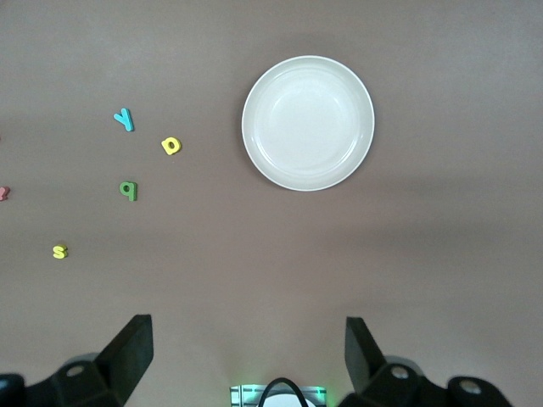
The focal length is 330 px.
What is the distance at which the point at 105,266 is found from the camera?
59.8 centimetres

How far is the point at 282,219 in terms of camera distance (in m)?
0.560

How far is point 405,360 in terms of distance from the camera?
63.4 cm

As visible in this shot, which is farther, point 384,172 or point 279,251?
point 279,251

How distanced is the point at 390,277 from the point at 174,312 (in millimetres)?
406

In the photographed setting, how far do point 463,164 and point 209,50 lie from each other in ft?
1.427

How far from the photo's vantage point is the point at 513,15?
46.0 cm

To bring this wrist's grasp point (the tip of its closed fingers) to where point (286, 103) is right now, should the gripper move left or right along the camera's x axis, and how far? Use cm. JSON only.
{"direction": "right", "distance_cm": 3.0}

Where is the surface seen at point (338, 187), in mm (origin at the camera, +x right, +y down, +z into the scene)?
(107, -28, 540)

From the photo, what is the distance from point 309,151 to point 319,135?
2.9 centimetres

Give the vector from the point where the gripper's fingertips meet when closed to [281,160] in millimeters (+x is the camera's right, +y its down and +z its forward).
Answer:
(23, -130, 360)

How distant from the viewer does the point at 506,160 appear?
1.701 ft

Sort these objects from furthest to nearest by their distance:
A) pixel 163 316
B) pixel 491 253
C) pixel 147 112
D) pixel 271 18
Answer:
pixel 163 316
pixel 491 253
pixel 147 112
pixel 271 18

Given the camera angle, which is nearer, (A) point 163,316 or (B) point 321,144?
(B) point 321,144

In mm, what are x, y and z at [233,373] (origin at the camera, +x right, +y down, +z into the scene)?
(-81, 341, 659)

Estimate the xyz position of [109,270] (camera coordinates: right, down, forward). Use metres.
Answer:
(-0.301, 0.122, 0.600)

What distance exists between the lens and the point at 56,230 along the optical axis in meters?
0.580

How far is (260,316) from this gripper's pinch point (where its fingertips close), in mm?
478

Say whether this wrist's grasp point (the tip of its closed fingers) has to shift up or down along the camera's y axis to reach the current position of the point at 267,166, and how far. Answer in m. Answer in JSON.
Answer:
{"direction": "up", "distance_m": 0.120}

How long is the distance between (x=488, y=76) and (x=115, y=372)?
22.92 inches

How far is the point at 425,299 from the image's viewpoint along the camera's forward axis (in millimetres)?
596

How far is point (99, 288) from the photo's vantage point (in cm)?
61.2

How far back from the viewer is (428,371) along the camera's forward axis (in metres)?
0.642

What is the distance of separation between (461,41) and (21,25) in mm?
645

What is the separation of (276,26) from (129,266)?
0.474 metres

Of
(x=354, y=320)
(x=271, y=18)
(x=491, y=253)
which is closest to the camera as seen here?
(x=354, y=320)

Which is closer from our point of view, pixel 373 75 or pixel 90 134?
pixel 373 75
